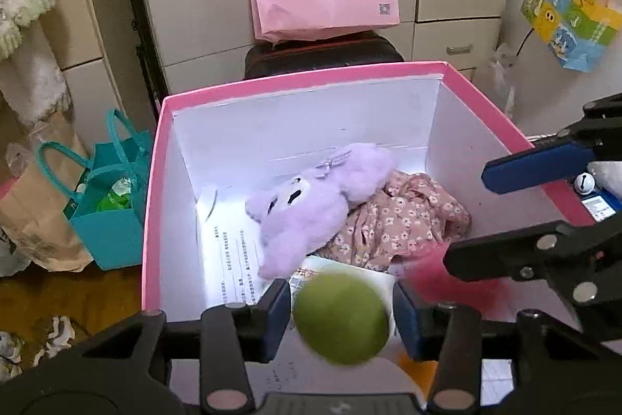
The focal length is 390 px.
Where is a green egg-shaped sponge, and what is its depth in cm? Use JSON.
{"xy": [339, 316], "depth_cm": 12.8}
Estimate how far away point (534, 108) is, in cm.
109.7
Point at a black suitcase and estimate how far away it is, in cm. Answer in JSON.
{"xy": [365, 46], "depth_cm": 82.6}
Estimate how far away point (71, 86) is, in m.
0.869
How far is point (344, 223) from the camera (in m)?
0.243
